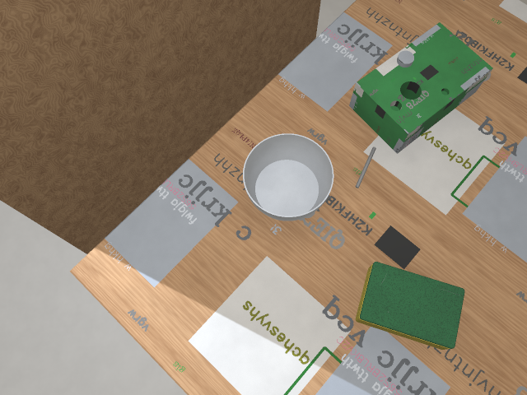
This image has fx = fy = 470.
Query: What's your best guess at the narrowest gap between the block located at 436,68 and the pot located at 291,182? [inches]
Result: 3.7
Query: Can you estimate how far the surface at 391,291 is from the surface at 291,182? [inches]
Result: 7.2
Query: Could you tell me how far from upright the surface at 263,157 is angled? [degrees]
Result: 17
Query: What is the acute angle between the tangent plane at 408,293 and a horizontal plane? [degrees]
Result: 0
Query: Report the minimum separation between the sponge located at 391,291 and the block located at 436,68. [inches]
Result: 6.3
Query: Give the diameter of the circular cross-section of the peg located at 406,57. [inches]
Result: 0.8
